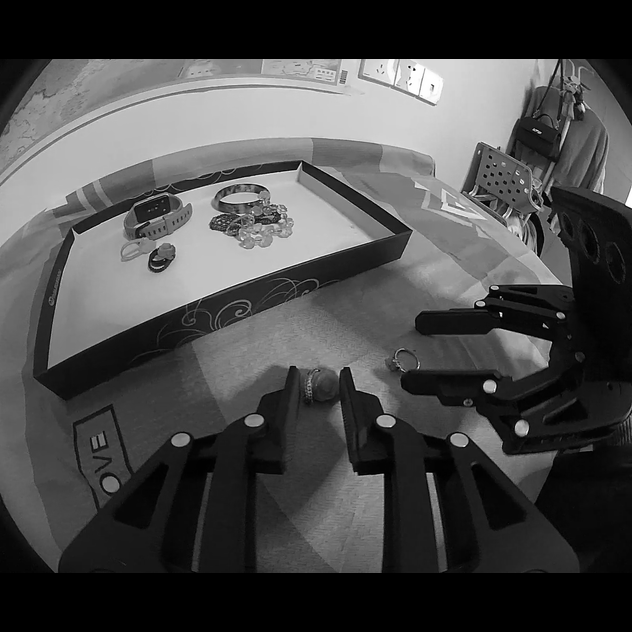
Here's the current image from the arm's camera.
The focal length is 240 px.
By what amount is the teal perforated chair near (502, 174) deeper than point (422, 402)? 0.410 m
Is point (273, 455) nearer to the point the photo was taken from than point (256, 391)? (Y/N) Y
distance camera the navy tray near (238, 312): 0.137 m
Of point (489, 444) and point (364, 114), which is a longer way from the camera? Point (364, 114)
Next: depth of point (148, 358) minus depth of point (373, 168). -0.315 m
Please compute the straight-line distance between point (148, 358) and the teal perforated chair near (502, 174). 0.974 m
